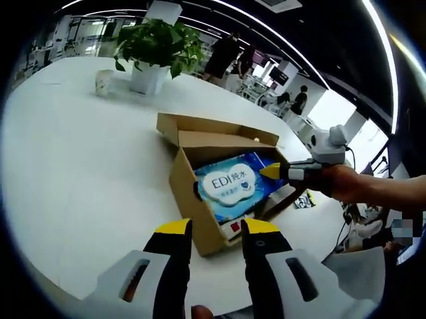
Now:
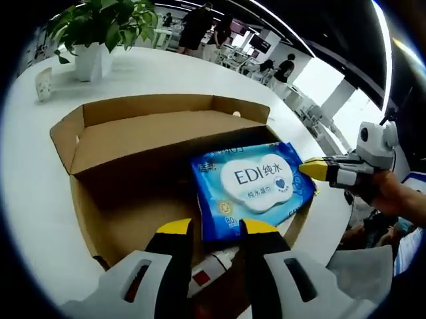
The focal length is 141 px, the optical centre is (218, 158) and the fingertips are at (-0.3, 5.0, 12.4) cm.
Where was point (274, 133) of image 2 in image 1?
[281, 153]
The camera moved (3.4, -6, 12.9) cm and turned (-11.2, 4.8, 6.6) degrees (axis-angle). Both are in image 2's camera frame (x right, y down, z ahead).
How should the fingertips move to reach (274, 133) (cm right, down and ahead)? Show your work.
In image 1: (281, 153)
Lens distortion: small
Corrected for the turn = (281, 153) rotated by (11.2, -4.8, -6.6) degrees = (266, 119)
Shift in y = 119 − 133 = -14 px
Pixels from centre = 119 − 158 = -39 px
Depth = (focal length × move down − pixels from centre × move ahead) / shift = (141 × (-6) − (-39) × 12.9) / (-14) = (-846 − (-503.1)) / (-14) = -342.9 / (-14) = 24.5 cm
Right of the camera ≈ 10.5 cm
Down from the camera ≈ -4.6 cm
From the fingertips = (right, down, depth) − fingertips = (10.5, -4.6, 24.5) − (-0.3, 5.0, 12.4) = (10.8, -9.6, 12.1) cm
Between the fingers? no
